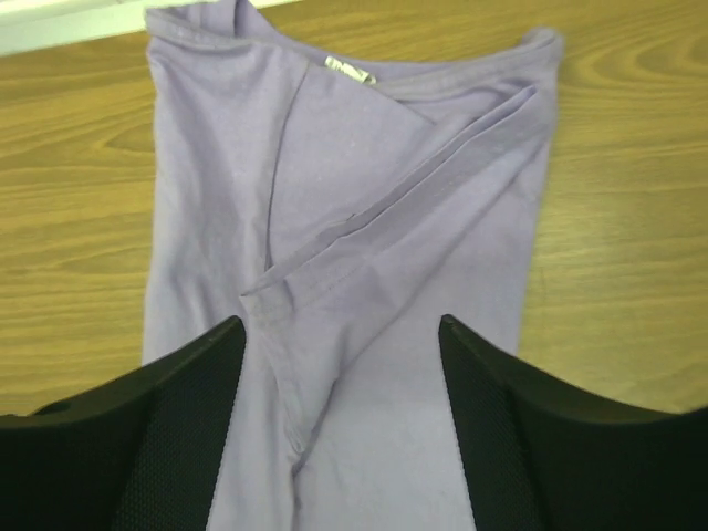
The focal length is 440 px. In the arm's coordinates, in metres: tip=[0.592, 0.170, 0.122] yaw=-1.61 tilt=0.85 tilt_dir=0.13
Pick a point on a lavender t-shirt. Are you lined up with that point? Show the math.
Lavender t-shirt: at (345, 199)
Spot straight below the gripper: (380, 296)
Gap right in the picture ≈ -0.018 m
Gap up in the picture ≈ 0.055 m
Picture right, in the arm's axes = (cos(yaw), sin(yaw)) = (cos(-1.61), sin(-1.61)) = (-0.039, -0.999)
Picture up, in the arm's axes = (-sin(yaw), cos(yaw)) = (0.999, -0.039)
Move = gap right × picture right + gap up × picture up = -0.018 × (-0.039, -0.999) + 0.055 × (0.999, -0.039) = (0.056, 0.016) m
Goal = tip + move = (0.592, 0.170) + (0.056, 0.016) = (0.648, 0.186) m
Distance to move = √(0.056² + 0.016²) = 0.058 m
Lined up (within 0.02 m)? 0.058 ≥ 0.02, so no
